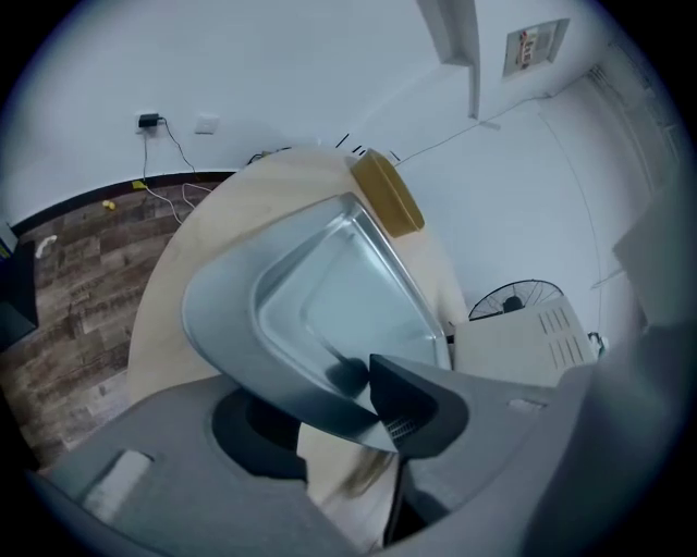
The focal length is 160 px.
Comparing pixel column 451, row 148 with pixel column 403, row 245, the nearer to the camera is pixel column 403, row 245.
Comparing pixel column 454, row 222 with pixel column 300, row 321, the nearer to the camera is pixel column 300, row 321.
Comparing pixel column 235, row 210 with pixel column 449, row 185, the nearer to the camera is pixel column 235, row 210.
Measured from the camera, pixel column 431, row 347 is 21.3 centimeters away.
